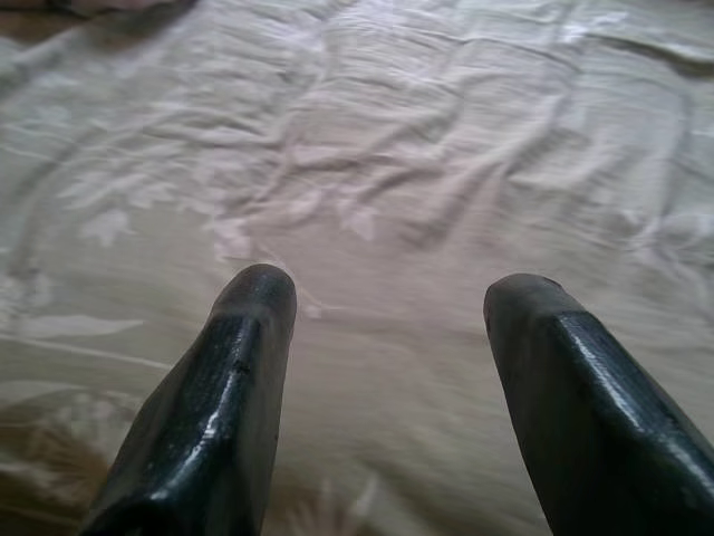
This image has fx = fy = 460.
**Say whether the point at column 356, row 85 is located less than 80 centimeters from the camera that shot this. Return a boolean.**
true

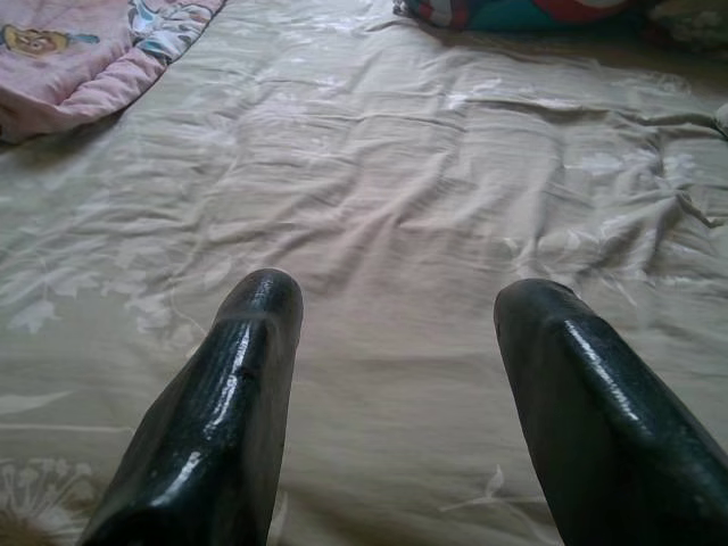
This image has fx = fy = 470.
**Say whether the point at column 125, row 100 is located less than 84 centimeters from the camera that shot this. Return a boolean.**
true

